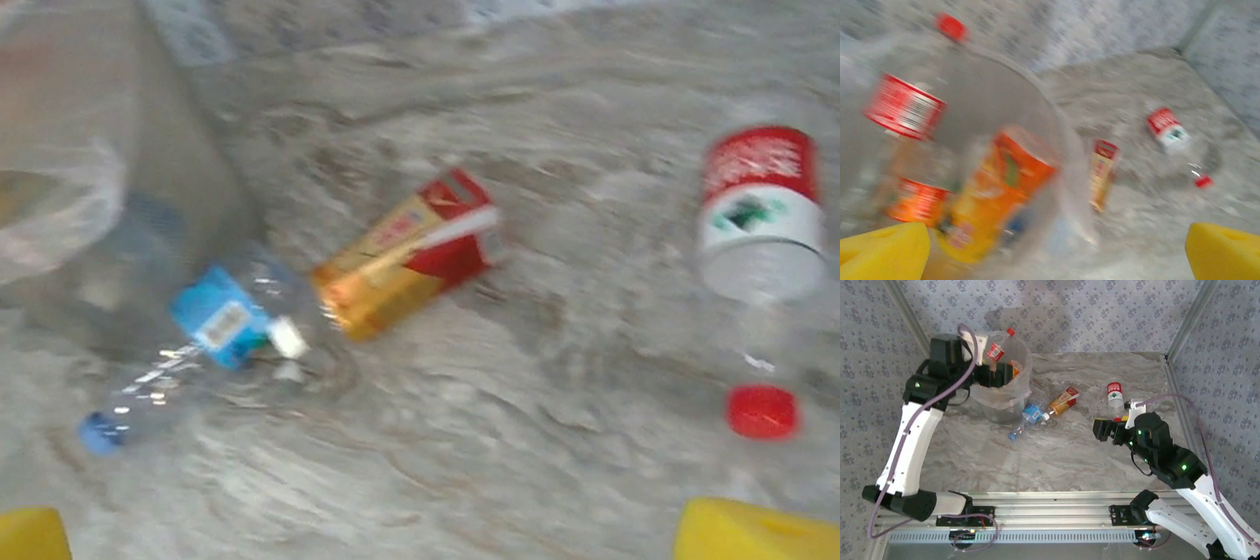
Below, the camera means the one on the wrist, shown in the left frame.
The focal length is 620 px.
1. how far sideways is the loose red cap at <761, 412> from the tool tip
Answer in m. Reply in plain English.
Laterally, the loose red cap at <761, 412> lies away from the gripper tips by 0.201 m right.
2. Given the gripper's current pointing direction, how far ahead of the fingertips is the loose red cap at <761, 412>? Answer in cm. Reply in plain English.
Along where the gripper points, the separation between its tips and the loose red cap at <761, 412> is 18.7 cm.
